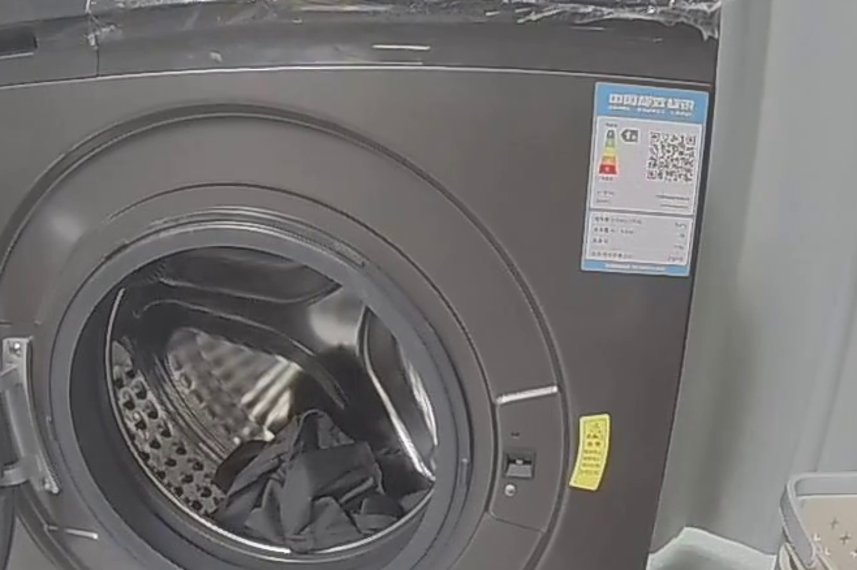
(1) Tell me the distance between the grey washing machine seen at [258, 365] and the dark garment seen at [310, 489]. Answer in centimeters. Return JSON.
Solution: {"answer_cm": 22.2}
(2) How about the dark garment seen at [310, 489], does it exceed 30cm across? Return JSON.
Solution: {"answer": false}
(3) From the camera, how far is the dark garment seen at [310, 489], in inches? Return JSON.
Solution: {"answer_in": 23.0}
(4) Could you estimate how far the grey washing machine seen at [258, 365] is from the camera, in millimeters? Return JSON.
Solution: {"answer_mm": 755}
